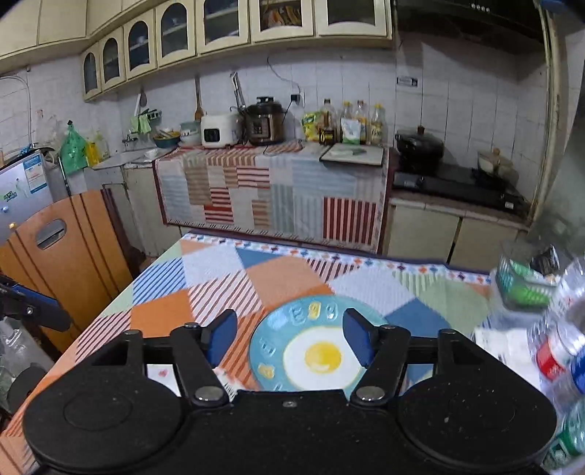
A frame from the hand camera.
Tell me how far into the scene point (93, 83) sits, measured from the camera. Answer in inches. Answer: around 57.4 inches
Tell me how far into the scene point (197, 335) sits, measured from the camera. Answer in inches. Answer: around 3.7 inches
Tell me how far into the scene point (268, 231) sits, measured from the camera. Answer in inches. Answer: around 57.2 inches
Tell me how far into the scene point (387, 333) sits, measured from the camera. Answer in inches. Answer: around 3.6 inches
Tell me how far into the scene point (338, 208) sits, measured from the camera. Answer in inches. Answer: around 49.0 inches
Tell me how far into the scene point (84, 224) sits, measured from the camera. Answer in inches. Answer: around 21.8 inches
